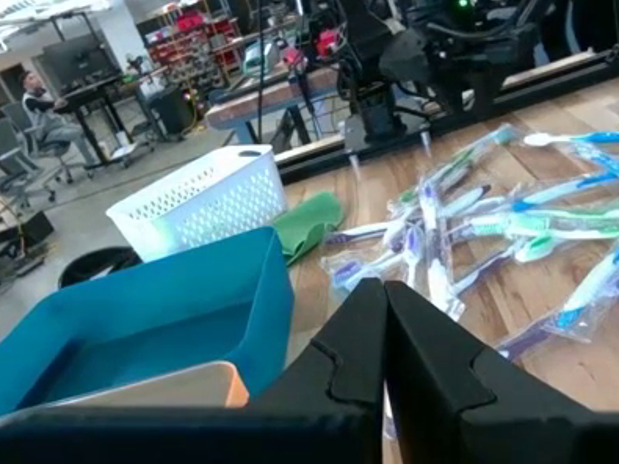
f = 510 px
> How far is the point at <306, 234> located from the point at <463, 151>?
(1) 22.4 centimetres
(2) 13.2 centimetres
(1)
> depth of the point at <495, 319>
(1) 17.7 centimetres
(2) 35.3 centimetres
(2)
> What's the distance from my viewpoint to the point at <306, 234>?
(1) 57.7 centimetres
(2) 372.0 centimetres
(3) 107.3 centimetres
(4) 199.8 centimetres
(1)
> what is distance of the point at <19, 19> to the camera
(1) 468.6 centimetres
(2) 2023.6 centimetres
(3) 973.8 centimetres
(1)
